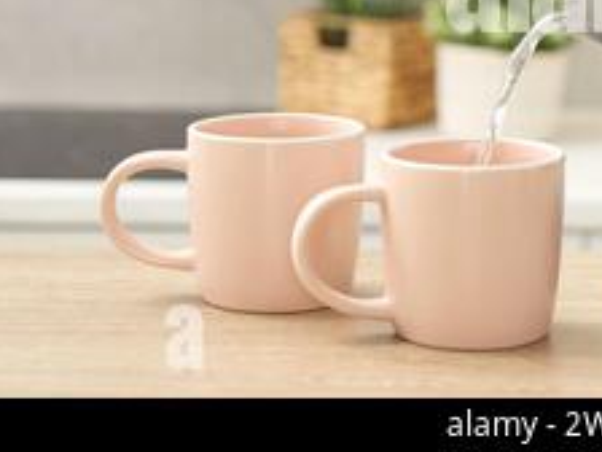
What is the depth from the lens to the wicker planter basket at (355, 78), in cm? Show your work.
Edges: (276, 71), (435, 71)
Actual size across the view ~ 14.4 cm
Size in pixels = 435 - 276 = 159 px
Focal length ~ 2710 px
Depth = focal length * actual size / size in pixels = 2710 * 14.4 / 159 = 245.4 cm
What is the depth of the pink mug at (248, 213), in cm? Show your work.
Edges: (99, 213), (361, 213)
Actual size across the view ~ 13.0 cm
Size in pixels = 361 - 99 = 262 px
Depth = focal length * actual size / size in pixels = 2710 * 13.0 / 262 = 134.5 cm
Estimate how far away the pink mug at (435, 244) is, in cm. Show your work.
Edges: (290, 244), (562, 244)
Actual size across the view ~ 12.8 cm
Size in pixels = 562 - 290 = 272 px
Depth = focal length * actual size / size in pixels = 2710 * 12.8 / 272 = 127.5 cm
